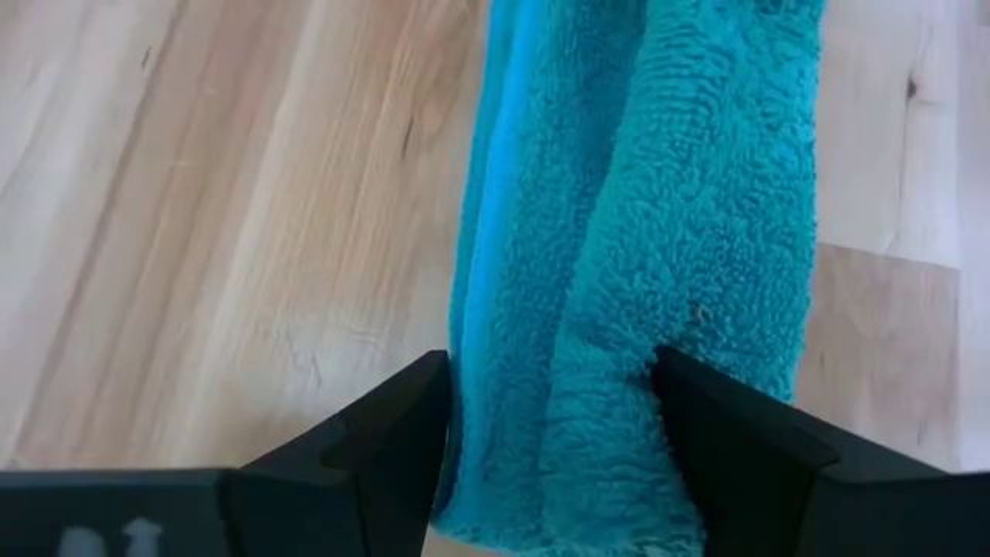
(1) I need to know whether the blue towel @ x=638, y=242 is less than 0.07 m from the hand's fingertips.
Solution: yes
